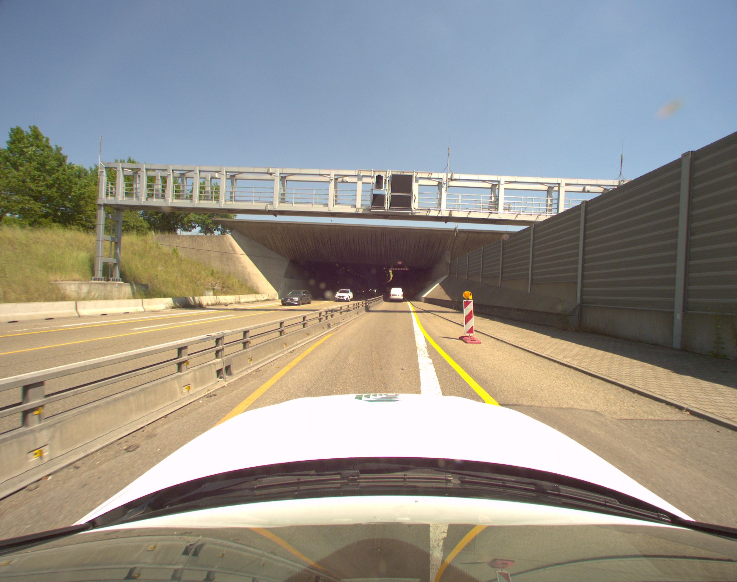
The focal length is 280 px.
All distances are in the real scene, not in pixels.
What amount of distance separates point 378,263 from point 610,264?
104 feet

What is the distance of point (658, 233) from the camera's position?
328 inches

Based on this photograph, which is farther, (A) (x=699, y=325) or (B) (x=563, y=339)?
(B) (x=563, y=339)

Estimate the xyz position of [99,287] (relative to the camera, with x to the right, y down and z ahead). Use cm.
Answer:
(-1770, -10, 1777)

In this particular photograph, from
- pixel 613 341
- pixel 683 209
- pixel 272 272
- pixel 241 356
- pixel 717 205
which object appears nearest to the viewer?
pixel 241 356

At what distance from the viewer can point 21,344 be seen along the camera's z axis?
7589mm

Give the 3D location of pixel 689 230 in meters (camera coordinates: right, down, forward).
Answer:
(8.55, -1.58, 7.48)

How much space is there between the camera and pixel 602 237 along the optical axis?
10592mm

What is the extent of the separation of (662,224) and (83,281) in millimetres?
29427

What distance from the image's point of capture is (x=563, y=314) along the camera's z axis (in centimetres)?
1157

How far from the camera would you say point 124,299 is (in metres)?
19.5

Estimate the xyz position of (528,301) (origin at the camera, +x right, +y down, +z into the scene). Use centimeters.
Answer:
(835, 65, 1484)

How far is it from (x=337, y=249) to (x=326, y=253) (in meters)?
2.05

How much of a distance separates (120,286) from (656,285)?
28.3 m

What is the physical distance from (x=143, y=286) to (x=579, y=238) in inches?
1099

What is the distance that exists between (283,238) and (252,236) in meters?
4.39

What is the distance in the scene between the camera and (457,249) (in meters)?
37.2

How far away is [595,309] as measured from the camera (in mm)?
10677

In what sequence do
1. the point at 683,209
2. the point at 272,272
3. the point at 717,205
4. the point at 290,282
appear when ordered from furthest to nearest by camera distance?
1. the point at 290,282
2. the point at 272,272
3. the point at 683,209
4. the point at 717,205

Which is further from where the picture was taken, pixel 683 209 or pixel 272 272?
pixel 272 272

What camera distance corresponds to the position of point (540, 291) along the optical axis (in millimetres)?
14496

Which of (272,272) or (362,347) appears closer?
(362,347)

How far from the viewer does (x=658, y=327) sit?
320 inches
